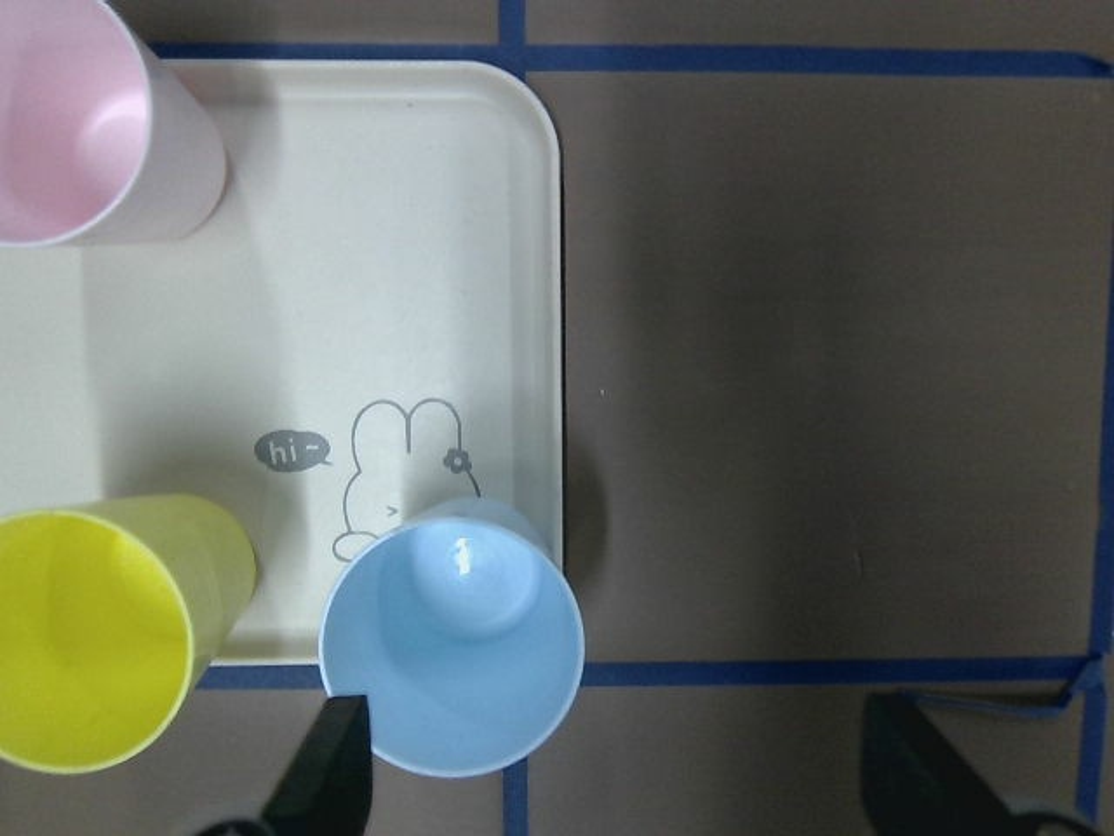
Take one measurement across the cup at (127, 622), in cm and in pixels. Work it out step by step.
Real span ≈ 7.6 cm
Edges: (127, 498), (127, 756)
Span in pixels = 756 − 498 = 258 px
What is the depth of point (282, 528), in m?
0.311
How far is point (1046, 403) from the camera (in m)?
0.317
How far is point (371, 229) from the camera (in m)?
0.300
